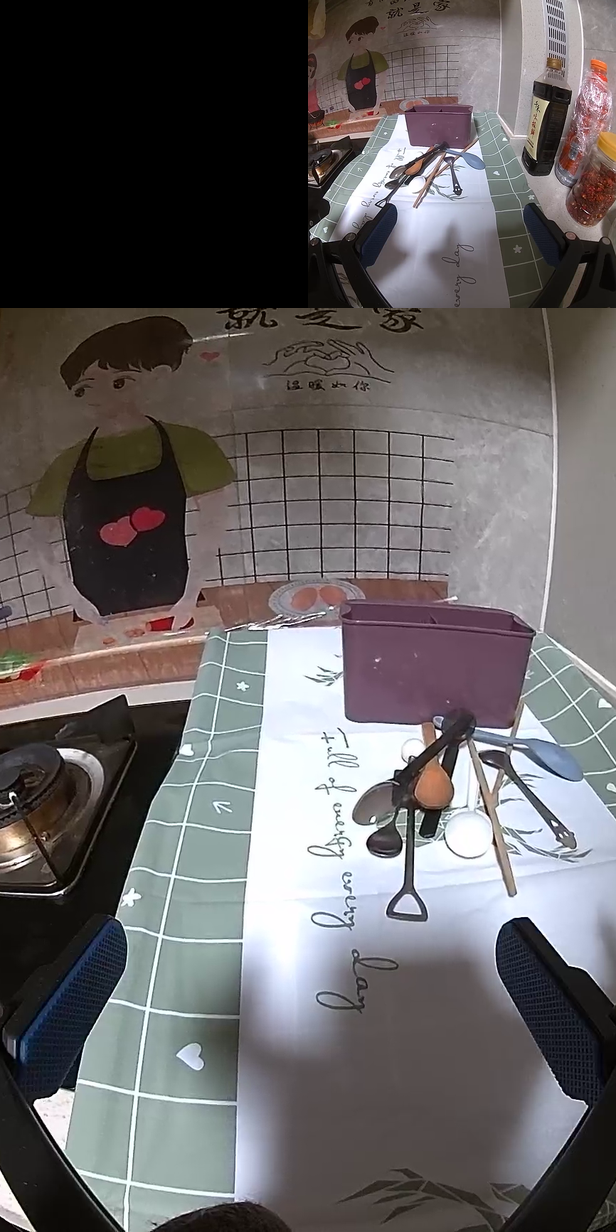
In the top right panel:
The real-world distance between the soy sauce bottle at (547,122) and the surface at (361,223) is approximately 40.1cm.
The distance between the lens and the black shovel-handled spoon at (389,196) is 26.3cm.
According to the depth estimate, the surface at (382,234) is 7.5cm from the camera.
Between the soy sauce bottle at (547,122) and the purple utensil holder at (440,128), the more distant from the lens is the purple utensil holder.
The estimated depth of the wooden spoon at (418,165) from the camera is 33.0cm.
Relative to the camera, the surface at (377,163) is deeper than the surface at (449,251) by 17.9cm.
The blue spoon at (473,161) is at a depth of 37.5cm.
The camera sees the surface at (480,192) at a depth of 28.3cm.
